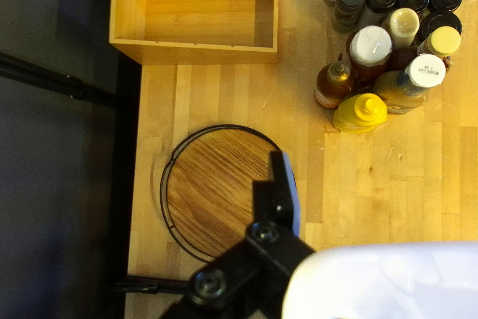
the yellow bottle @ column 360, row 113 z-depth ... 517 millimetres
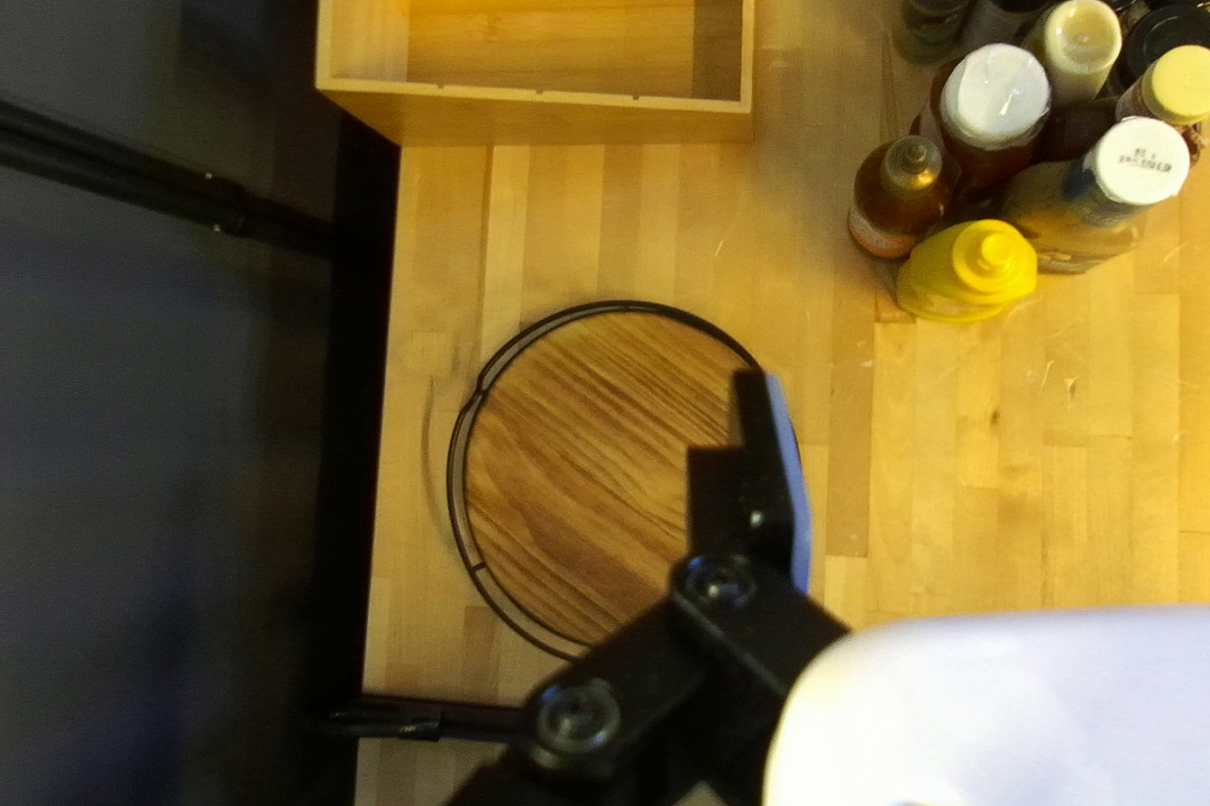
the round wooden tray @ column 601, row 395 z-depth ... 654 millimetres
